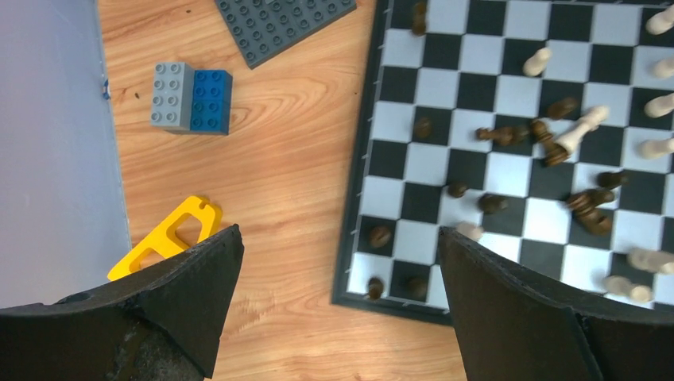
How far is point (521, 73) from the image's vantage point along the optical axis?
0.31m

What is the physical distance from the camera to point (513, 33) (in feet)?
1.03

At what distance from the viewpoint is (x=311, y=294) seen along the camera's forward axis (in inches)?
13.36

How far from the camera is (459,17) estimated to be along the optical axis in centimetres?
32.3

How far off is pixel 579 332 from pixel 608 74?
0.33 metres

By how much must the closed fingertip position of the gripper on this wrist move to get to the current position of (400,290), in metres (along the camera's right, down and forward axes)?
(0.055, 0.071, 0.167)

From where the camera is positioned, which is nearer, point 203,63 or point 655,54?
point 655,54

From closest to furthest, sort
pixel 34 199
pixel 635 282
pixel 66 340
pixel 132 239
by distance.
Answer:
pixel 66 340 < pixel 635 282 < pixel 34 199 < pixel 132 239

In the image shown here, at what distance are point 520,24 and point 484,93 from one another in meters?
0.07

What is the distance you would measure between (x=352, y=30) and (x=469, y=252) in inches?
11.96

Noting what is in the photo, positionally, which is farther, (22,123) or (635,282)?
(22,123)

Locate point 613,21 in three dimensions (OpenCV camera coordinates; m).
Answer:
(0.240, -0.152, 0.301)

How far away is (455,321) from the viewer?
0.420 ft

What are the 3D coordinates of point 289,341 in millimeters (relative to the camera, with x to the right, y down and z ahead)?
(-53, 147, 339)

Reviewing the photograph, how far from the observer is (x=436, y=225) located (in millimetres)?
312

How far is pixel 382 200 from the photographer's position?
0.32 m

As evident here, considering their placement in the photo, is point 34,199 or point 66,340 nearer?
point 66,340

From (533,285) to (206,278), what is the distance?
94 mm

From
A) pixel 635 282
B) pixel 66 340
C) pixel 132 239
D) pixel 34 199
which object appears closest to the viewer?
pixel 66 340

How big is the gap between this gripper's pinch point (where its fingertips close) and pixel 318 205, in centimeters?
19.6

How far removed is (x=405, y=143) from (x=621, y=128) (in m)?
0.18

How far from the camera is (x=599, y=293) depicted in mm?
291

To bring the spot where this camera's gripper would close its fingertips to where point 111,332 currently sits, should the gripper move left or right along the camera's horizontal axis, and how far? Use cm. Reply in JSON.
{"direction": "left", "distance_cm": 4.2}

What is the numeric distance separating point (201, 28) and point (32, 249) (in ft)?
0.89

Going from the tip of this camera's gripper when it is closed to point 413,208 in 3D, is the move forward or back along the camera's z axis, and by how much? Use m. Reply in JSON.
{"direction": "forward", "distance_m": 0.167}

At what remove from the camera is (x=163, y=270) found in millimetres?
93

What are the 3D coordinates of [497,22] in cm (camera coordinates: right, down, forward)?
(14.3, -16.0, 31.7)
